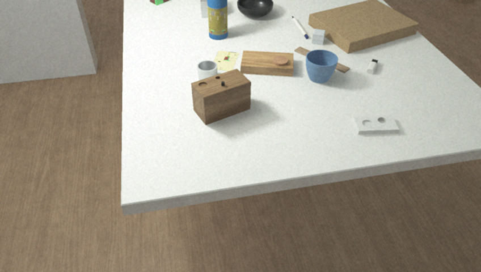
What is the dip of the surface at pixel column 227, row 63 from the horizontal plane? 0°
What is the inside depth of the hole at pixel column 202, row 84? 0.004 meters
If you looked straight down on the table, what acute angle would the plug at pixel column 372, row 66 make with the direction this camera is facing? 27°
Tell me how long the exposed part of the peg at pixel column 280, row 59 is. 0.007 meters
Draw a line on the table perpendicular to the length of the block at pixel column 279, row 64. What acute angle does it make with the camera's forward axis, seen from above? 6°
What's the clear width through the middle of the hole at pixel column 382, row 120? 0.019 meters
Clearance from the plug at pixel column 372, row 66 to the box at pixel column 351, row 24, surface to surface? 0.058 meters
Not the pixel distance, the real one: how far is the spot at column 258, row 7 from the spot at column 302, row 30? 0.181 meters
